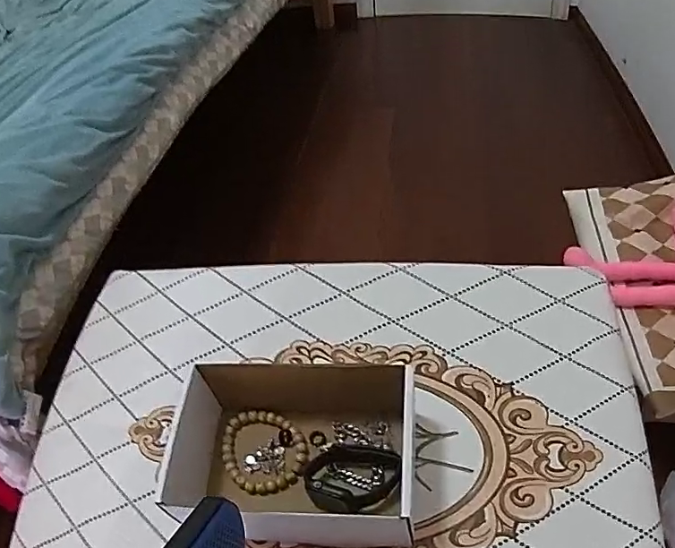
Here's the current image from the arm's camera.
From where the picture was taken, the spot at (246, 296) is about 22.5 inches away.
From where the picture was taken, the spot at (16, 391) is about 22.2 inches away.
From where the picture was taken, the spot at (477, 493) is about 15.3 inches away.
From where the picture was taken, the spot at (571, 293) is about 20.1 inches away.
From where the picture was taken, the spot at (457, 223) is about 50.3 inches away.
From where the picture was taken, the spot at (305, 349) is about 20.2 inches away.
